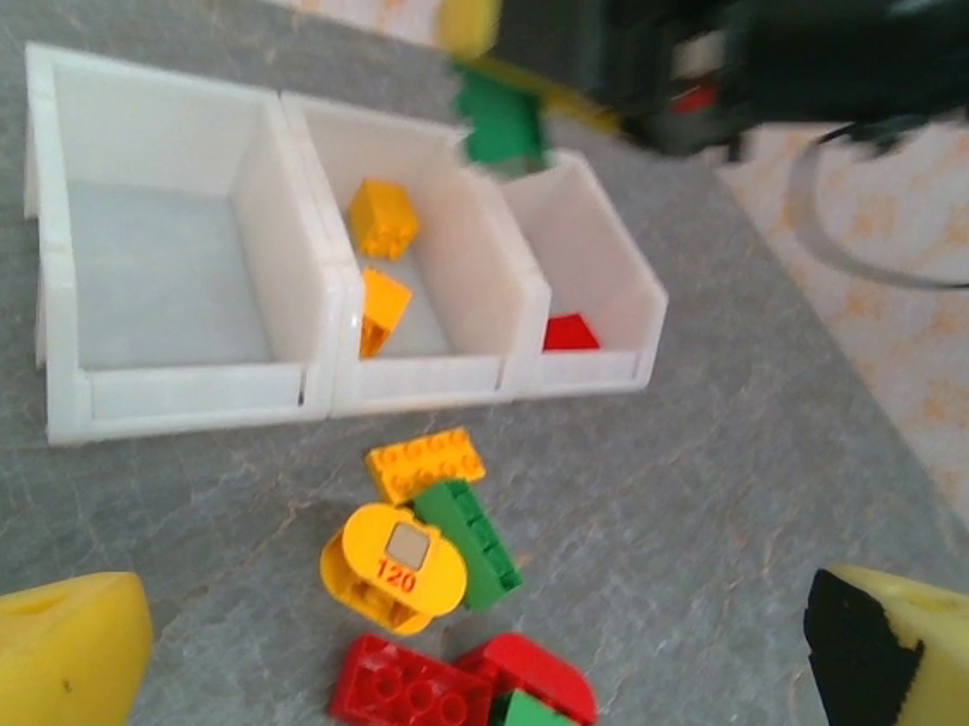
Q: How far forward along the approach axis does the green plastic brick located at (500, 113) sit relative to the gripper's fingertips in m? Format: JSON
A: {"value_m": 0.172}
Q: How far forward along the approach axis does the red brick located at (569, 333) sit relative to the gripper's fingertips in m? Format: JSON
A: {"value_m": 0.365}
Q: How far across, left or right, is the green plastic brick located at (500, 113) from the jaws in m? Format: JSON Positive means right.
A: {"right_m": 0.009}
